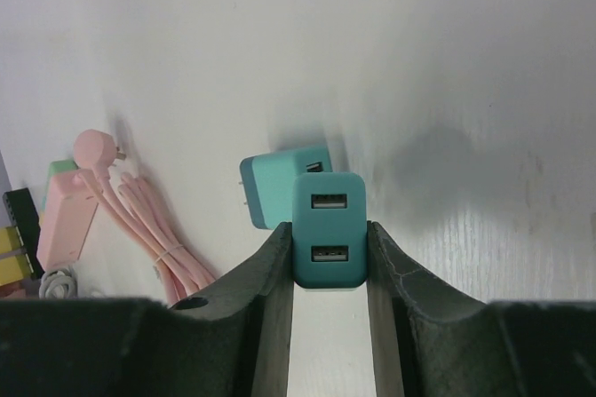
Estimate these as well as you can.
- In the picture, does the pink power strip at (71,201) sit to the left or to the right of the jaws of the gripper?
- left
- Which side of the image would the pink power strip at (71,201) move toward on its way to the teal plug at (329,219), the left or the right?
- right
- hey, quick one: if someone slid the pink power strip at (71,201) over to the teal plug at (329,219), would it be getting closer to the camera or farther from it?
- closer
